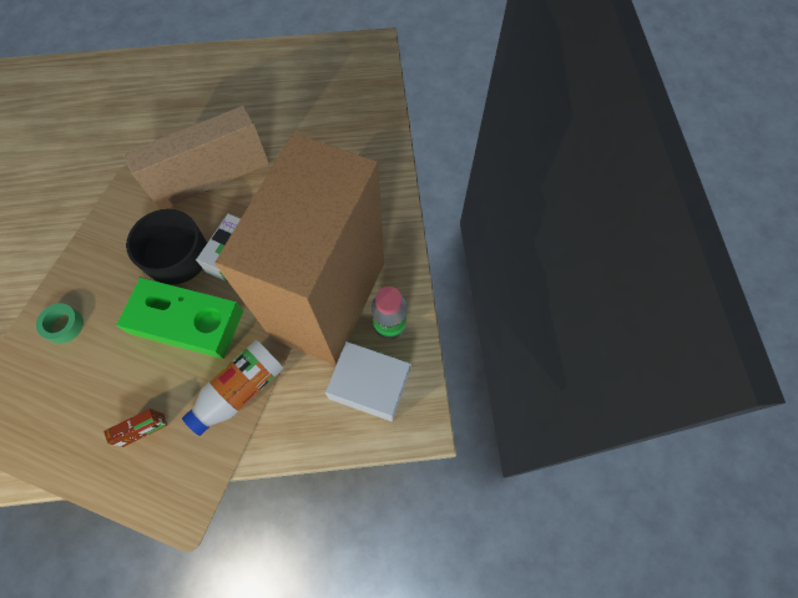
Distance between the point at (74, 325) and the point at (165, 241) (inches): 6 in
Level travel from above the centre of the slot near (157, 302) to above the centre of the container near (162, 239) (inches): 3 in
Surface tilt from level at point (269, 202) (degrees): 0°
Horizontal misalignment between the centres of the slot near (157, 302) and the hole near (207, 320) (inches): 3 in
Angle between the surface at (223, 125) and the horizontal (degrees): 0°
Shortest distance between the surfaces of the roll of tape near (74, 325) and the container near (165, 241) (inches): 4 in
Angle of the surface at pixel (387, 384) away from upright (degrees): 90°
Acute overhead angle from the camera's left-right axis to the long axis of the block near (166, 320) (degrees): 15°
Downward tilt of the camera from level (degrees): 68°
